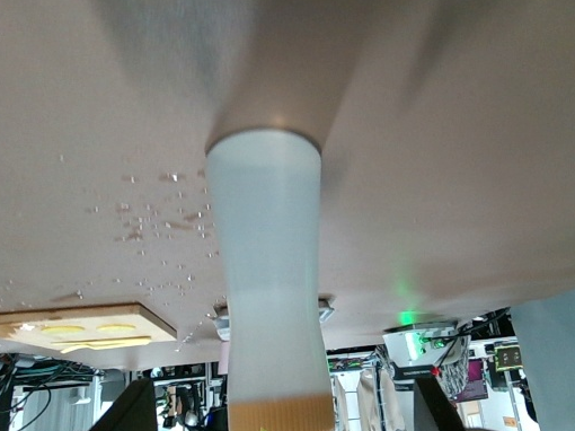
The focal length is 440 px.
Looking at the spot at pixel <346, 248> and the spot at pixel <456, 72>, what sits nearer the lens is the spot at pixel <456, 72>.
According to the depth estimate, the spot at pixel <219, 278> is 55 centimeters from the camera.
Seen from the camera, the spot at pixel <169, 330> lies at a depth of 85 centimeters.
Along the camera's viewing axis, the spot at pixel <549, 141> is 28 centimeters out.
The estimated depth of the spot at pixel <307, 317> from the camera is 22 centimeters.
